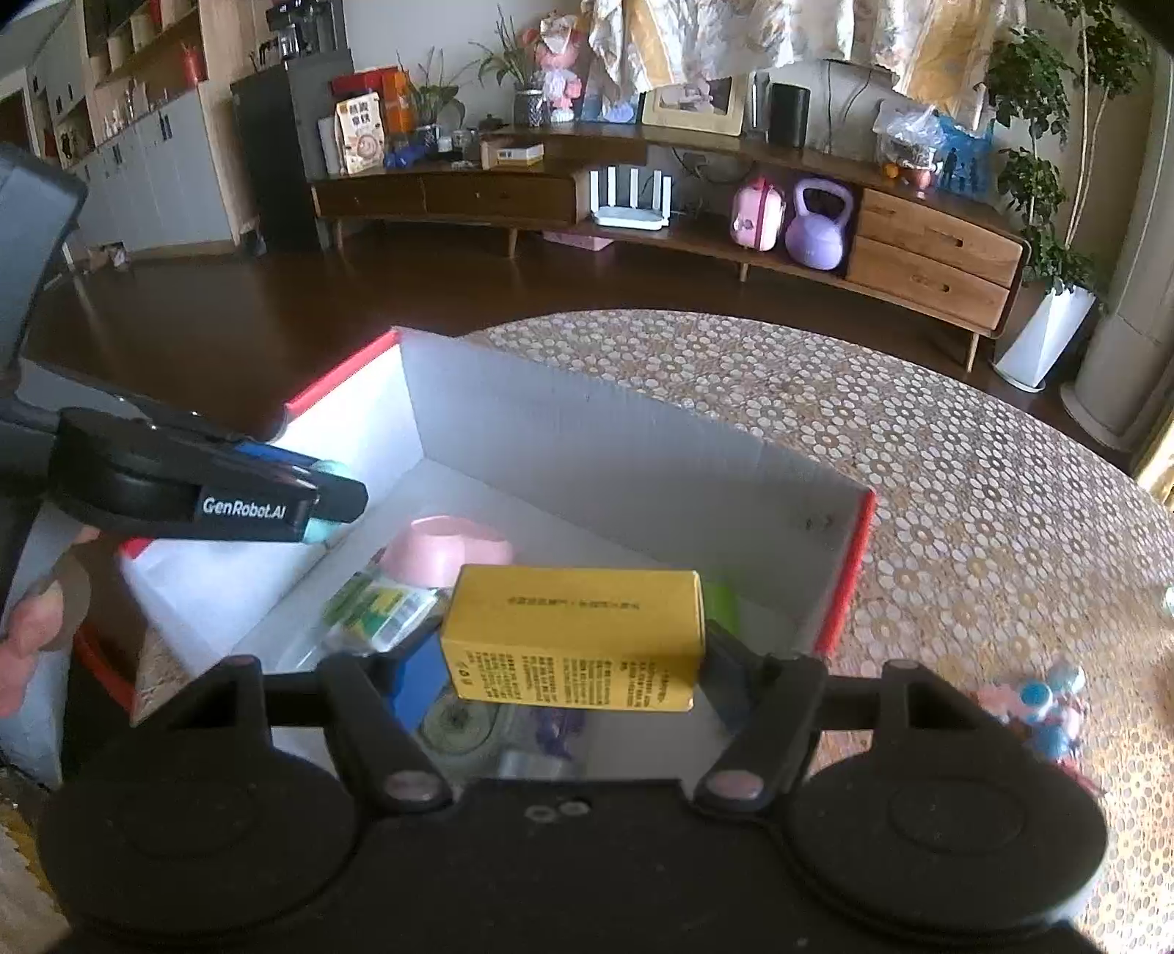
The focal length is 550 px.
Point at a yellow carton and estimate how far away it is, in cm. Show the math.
Location: (577, 638)
Endpoints: (440, 635), (704, 642)
Apparent size = sqrt((704 - 440)**2 + (642 - 635)**2) = 264 px
Real size ~ 6.1 cm
Depth = focal length * real size / apparent size = 550 * 6.1 / 264 = 12.7 cm
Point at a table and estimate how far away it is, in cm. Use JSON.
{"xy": [954, 478], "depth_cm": 35.6}
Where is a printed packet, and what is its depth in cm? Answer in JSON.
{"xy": [378, 605], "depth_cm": 24.6}
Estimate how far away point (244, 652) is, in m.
0.268
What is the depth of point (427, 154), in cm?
168.3
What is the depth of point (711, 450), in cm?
24.2
